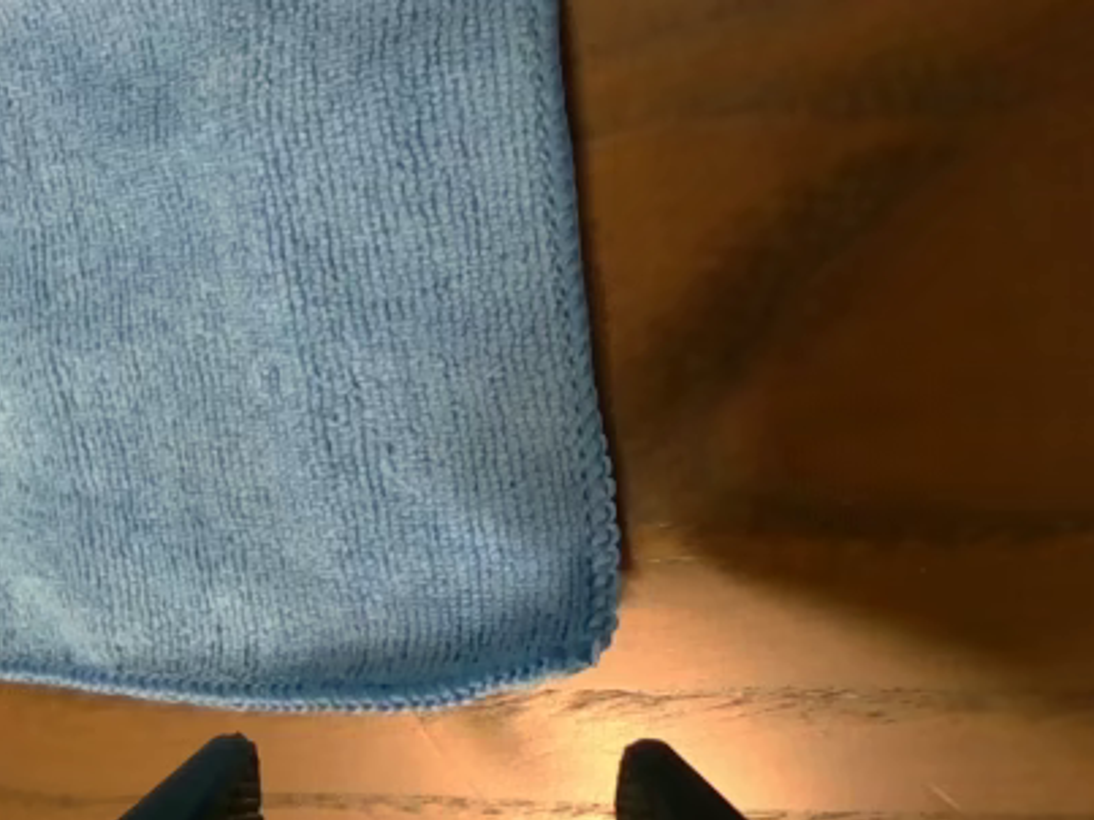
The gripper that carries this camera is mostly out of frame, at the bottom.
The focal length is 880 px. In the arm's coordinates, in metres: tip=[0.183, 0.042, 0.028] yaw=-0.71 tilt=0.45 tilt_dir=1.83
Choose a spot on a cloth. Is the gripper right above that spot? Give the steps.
Cloth: at (82, 370)
Going straight down, the gripper lands at: (526, 685)
Gap right in the picture ≈ -0.082 m
Gap up in the picture ≈ 0.043 m
Picture right, in the arm's axes = (cos(yaw), sin(yaw)) = (cos(-0.71), sin(-0.71)) = (0.758, -0.652)
Picture up, in the arm's axes = (-sin(yaw), cos(yaw)) = (0.652, 0.758)
Move = gap right × picture right + gap up × picture up = -0.082 × (0.758, -0.652) + 0.043 × (0.652, 0.758) = (-0.034, 0.086) m
Goal = tip + move = (0.183, 0.042) + (-0.034, 0.086) = (0.149, 0.128) m
Length of the move = √((-0.034)² + 0.086²) = 0.092 m
Lined up (within 0.02 m)? 0.092 ≥ 0.02, so no
